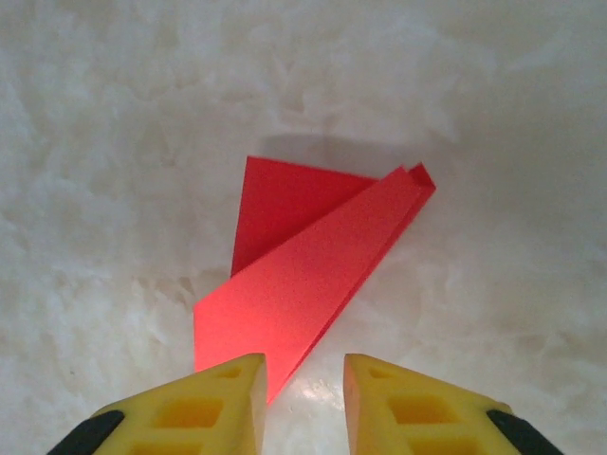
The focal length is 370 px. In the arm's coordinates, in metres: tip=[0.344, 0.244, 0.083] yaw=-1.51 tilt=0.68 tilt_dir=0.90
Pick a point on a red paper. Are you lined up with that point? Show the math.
Red paper: at (277, 307)
Going straight down, the gripper lands at: (394, 313)
Offset right in the picture ~ -0.039 m
Offset up in the picture ~ 0.003 m
Picture right, in the arm's axes = (cos(yaw), sin(yaw)) = (cos(-1.51), sin(-1.51)) = (0.061, -0.998)
Picture up, in the arm's axes = (-sin(yaw), cos(yaw)) = (0.998, 0.061)
Move = offset right * picture right + offset up * picture up = -0.039 * (0.061, -0.998) + 0.003 * (0.998, 0.061) = (0.001, 0.039) m
Goal = tip + move = (0.344, 0.244) + (0.001, 0.039) = (0.345, 0.283) m
Distance to move = sqrt(0.001**2 + 0.039**2) = 0.039 m
Lined up (within 0.02 m)? 0.039 >= 0.02, so no
